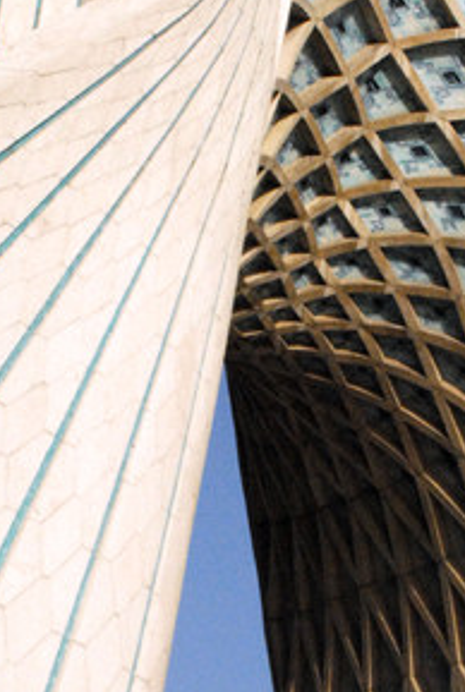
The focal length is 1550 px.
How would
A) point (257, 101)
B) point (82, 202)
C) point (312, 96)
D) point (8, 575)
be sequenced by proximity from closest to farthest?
point (8, 575) < point (82, 202) < point (257, 101) < point (312, 96)

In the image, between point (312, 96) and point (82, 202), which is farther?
point (312, 96)

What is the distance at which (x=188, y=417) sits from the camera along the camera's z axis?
8095 millimetres

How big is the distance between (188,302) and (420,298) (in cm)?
572

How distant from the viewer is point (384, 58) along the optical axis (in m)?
12.5

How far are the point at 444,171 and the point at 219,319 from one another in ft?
16.2

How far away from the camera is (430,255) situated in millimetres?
13517

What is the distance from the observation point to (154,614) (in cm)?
740

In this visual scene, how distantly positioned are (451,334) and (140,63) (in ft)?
18.3

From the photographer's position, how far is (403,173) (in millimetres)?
13031

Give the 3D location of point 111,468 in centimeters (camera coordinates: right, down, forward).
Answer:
(-57, 58, 736)

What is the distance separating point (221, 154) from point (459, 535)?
6.70 m

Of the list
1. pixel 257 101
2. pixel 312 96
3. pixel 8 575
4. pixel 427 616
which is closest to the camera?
pixel 8 575

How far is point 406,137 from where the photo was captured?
12974 mm

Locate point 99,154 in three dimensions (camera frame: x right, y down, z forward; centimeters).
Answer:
(-69, -100, 823)

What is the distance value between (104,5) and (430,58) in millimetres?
4315

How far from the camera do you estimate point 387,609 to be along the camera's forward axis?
15.8m

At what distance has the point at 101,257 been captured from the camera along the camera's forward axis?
25.9 feet

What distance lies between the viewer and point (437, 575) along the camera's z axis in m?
15.2

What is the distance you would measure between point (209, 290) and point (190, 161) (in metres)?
0.78

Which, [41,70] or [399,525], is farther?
[399,525]

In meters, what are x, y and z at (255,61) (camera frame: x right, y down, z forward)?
(0.15, -1.86, 10.27)
